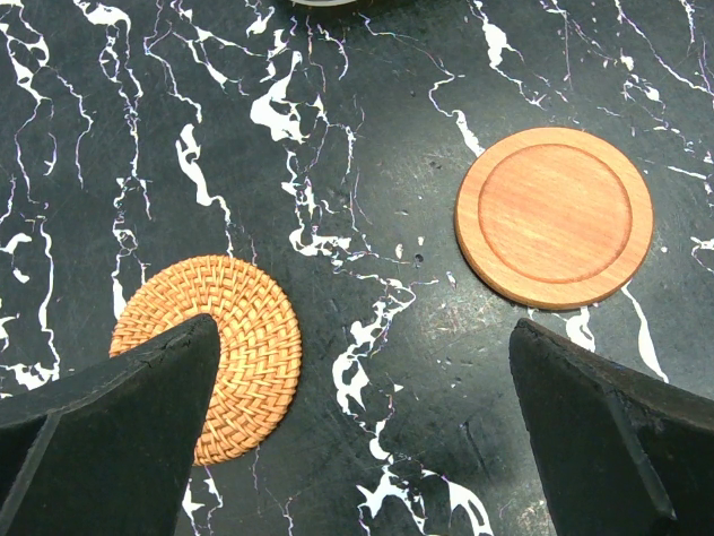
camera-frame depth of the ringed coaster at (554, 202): 0.229 meters
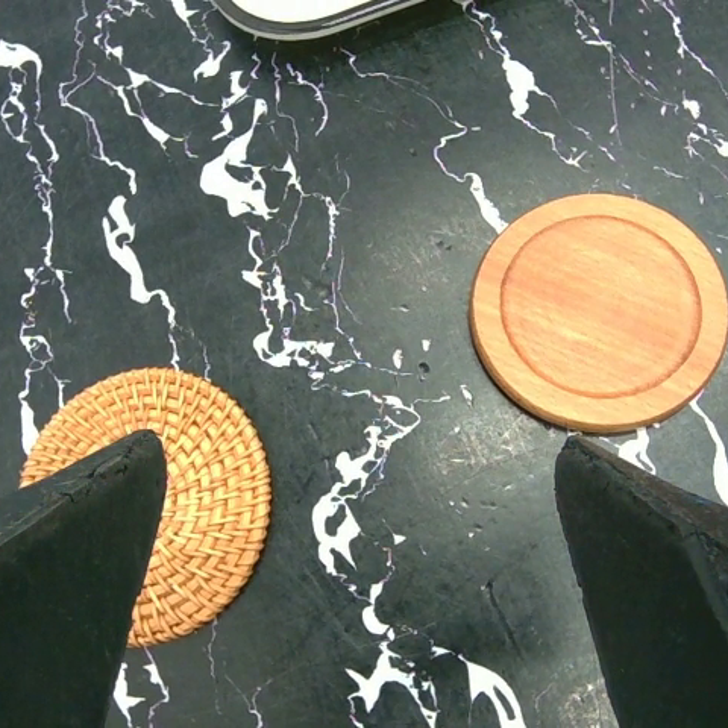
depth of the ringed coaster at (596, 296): 0.235 meters
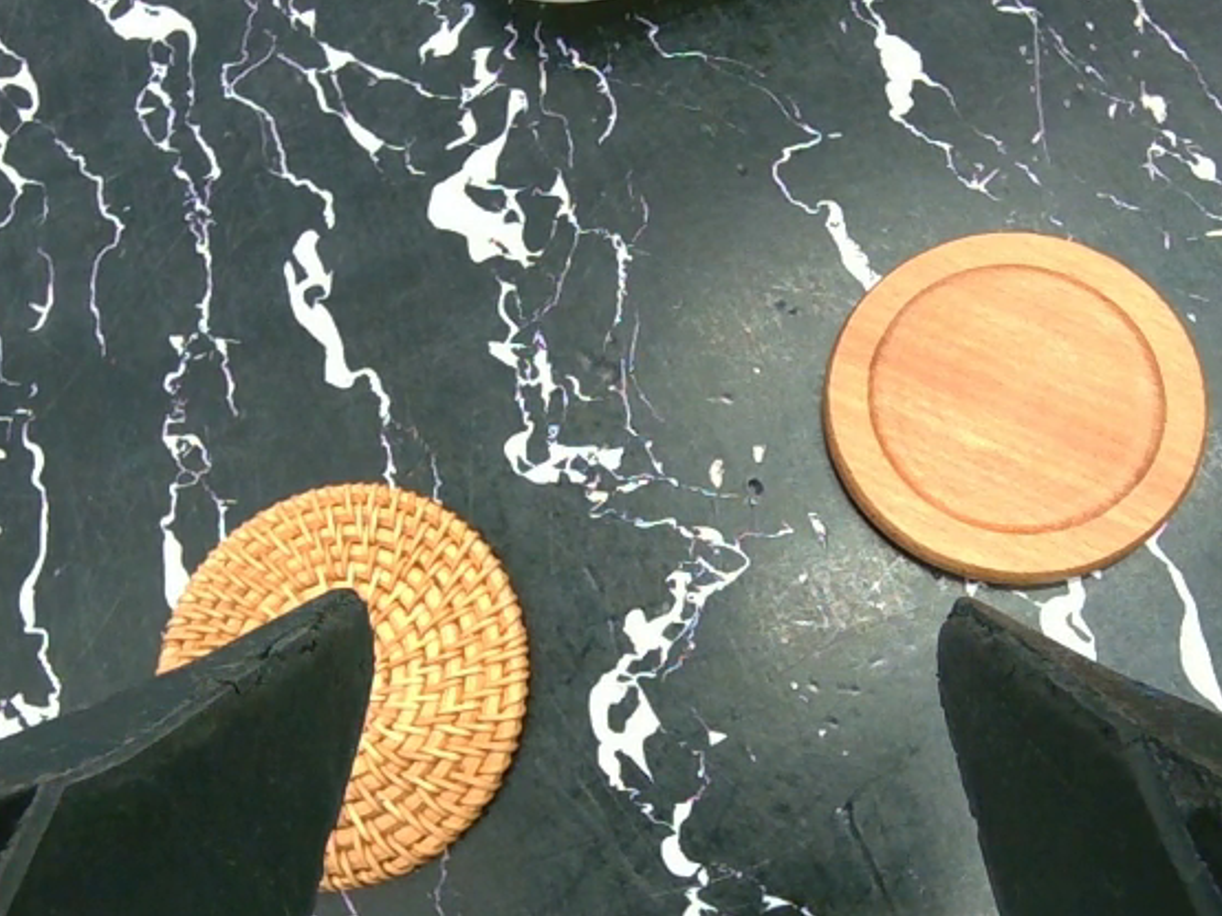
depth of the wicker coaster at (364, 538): 0.242 meters
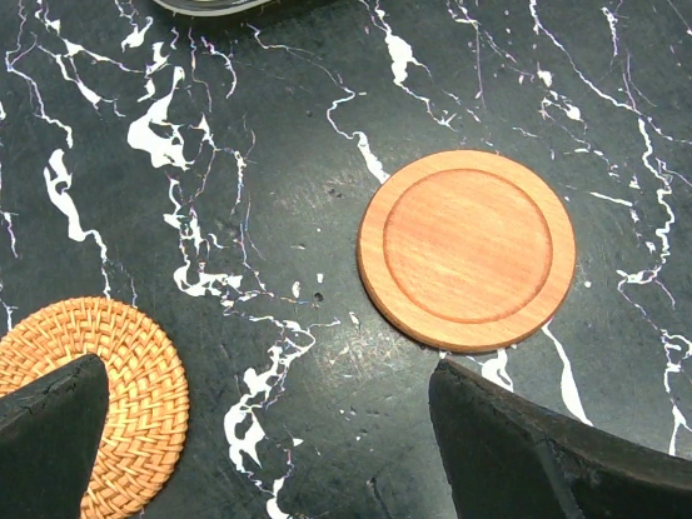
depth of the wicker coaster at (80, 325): 0.239 meters
